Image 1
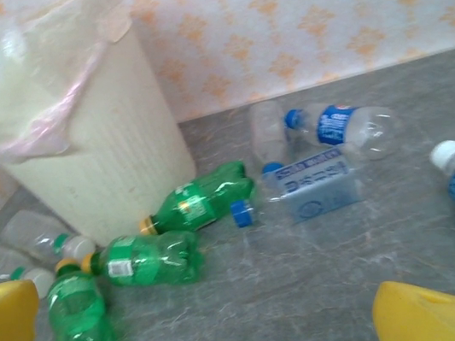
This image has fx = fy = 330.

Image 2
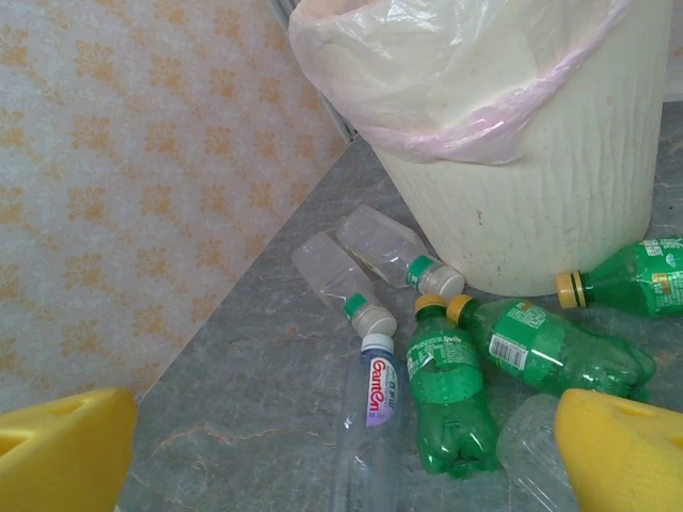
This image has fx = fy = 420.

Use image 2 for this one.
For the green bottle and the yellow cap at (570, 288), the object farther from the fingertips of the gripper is the yellow cap.
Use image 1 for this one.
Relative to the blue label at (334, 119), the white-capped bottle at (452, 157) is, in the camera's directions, 8 cm to the right, 5 cm down and 10 cm back.
